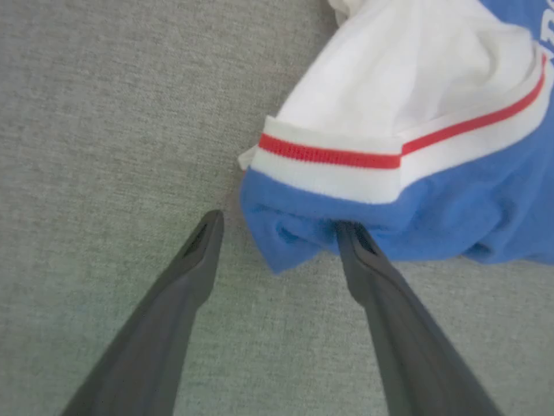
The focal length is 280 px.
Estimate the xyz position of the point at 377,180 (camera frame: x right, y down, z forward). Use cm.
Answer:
(3.0, -0.8, 8.5)

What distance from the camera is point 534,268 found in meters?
0.137

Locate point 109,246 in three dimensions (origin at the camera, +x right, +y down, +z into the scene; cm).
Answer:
(-6.1, 1.4, 10.1)

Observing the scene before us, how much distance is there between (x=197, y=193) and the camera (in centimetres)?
10.6

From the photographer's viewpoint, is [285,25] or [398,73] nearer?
[398,73]

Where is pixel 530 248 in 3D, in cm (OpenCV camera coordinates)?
(10.6, 1.7, 11.7)

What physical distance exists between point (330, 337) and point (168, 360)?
2.97 inches

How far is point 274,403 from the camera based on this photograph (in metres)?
0.117

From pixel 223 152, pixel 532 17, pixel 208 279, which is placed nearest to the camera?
pixel 208 279

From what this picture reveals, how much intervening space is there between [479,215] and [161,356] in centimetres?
11.7

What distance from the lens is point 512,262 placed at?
0.134m

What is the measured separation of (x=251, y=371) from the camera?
11.3 cm

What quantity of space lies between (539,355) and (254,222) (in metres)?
0.166

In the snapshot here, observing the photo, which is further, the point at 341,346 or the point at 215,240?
the point at 341,346

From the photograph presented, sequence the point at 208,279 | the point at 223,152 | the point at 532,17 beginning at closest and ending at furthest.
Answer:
the point at 208,279 < the point at 223,152 < the point at 532,17

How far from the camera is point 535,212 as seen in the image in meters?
0.117

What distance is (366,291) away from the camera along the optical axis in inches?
3.00

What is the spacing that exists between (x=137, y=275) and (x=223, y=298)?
0.033 metres

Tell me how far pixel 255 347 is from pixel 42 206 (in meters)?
0.095

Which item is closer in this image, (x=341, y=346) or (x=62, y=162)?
(x=62, y=162)

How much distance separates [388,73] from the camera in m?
0.087

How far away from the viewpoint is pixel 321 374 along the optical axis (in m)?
0.120
